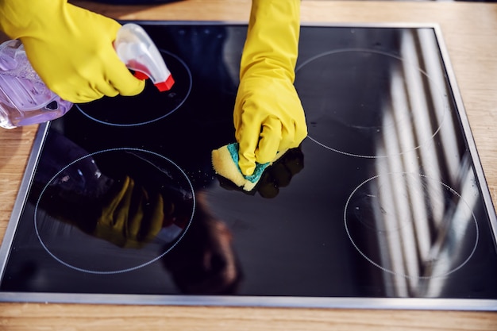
Question: How wide does the sponge at x=233, y=168 measure? I need it in inches. Leave out the unit.
Answer: 2.6

Question: Estimate the camera's range to the bottle trigger nozzle. I need it in inches. Leave out the unit.
Answer: 37.2

Question: Depth of the sponge at x=233, y=168 from the viewer? I need it in inches. Leave out the unit.
Answer: 39.4

